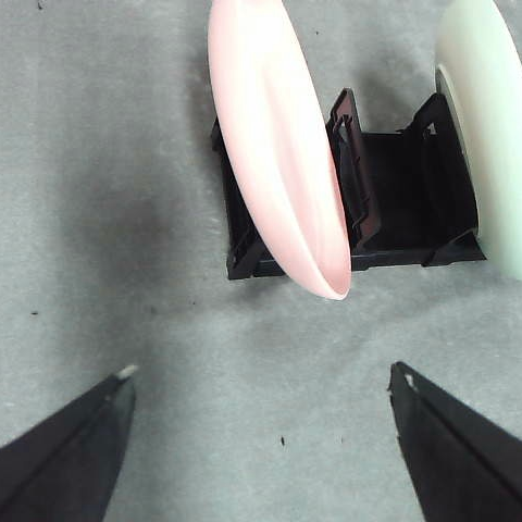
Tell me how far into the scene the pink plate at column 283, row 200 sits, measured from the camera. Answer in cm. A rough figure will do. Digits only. 22
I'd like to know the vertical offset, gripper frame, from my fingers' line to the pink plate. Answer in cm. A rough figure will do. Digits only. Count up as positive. 2
